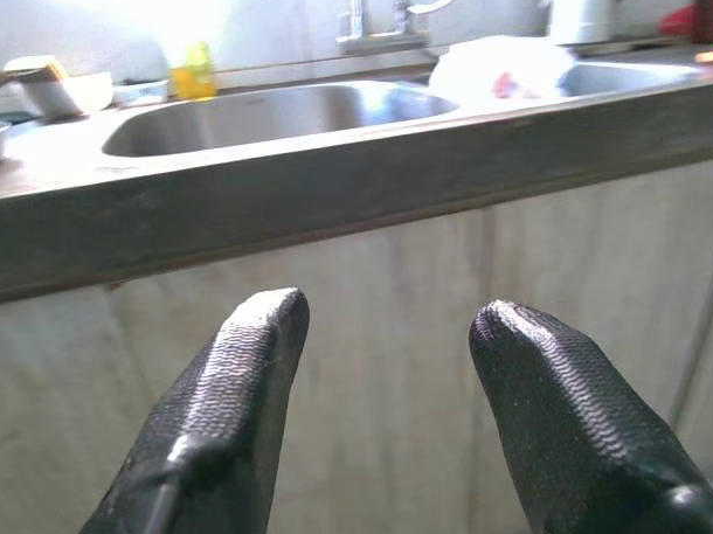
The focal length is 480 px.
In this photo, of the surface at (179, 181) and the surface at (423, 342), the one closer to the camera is the surface at (179, 181).
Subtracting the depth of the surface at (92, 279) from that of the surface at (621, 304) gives 8.8 inches.
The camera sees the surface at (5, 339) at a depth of 16.8 inches.
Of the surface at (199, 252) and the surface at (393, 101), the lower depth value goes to the surface at (199, 252).
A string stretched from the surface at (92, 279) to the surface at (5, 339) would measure 3.9 inches.
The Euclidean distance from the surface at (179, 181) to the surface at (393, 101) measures 19.1 inches.
